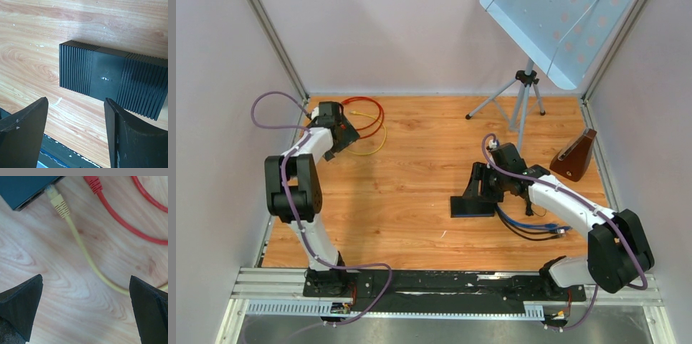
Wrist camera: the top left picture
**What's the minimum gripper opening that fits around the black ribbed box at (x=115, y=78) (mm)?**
68mm

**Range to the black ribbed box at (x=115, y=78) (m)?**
0.178m

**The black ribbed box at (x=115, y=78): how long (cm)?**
13.8cm

